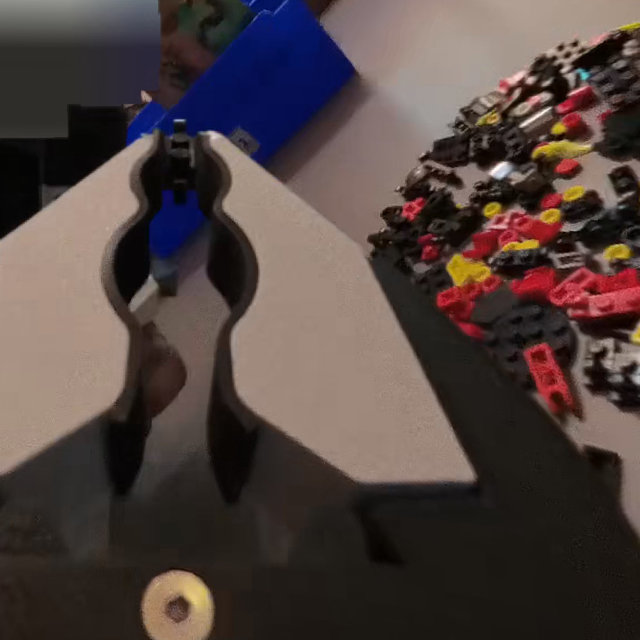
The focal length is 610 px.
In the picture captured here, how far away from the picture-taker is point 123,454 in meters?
0.078

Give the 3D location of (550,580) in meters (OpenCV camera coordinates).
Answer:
(0.019, 0.022, 0.068)

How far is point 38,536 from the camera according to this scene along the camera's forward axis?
0.194ft

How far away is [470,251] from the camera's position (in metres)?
0.282

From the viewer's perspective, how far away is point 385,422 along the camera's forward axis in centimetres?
7.7

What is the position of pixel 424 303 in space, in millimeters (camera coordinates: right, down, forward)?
(13, -4, 93)

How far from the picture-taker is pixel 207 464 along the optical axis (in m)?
0.333

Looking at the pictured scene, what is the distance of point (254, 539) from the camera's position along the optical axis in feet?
0.910

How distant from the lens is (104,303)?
0.270 feet

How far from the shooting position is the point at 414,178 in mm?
357

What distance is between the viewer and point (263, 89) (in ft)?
1.731
